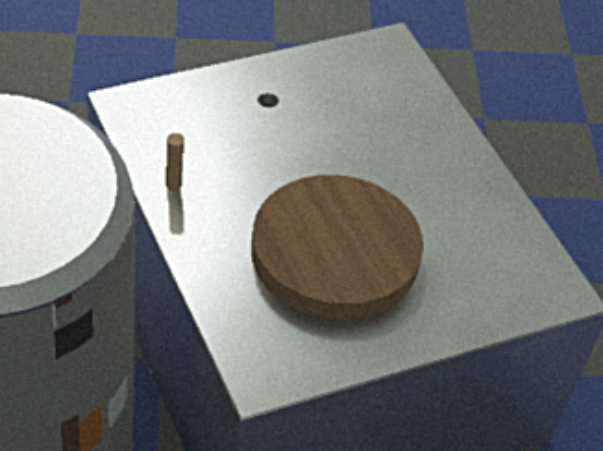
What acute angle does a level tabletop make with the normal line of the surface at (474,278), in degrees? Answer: 90
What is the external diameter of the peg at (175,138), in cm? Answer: 0.5
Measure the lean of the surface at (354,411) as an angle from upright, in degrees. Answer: 0
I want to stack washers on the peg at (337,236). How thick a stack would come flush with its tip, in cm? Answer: 0.7
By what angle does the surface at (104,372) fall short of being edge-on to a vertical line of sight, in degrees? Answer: 0
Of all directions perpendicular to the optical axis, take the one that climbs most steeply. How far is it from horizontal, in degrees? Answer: 42
